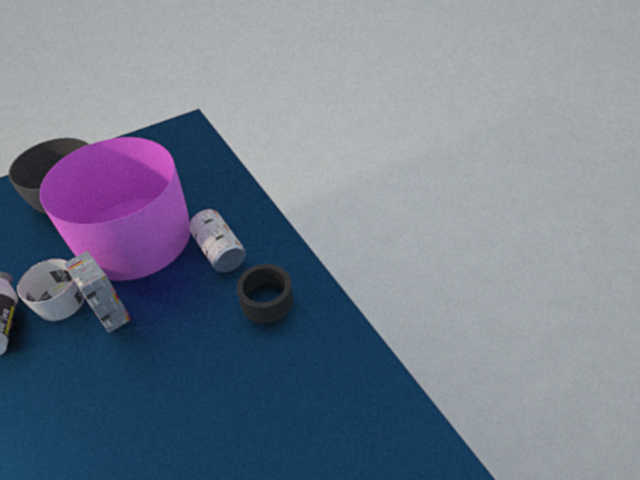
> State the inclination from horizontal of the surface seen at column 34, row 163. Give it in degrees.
84
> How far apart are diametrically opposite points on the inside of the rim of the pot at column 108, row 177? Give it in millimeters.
237
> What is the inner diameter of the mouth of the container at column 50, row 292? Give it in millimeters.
94
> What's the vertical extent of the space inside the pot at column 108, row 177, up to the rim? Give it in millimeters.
159
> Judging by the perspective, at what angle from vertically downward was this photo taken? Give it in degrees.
42
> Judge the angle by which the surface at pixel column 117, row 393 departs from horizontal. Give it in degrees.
0
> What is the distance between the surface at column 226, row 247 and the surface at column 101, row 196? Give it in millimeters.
343
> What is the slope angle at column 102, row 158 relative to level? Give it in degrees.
89
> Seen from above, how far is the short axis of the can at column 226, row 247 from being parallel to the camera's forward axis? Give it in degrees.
57
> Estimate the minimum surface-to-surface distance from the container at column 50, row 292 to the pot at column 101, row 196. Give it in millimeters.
23
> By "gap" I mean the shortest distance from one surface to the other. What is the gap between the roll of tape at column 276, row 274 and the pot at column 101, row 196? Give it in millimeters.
166
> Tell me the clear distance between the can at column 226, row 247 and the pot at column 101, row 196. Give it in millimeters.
8
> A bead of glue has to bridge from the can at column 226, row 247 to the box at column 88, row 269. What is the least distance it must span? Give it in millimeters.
170
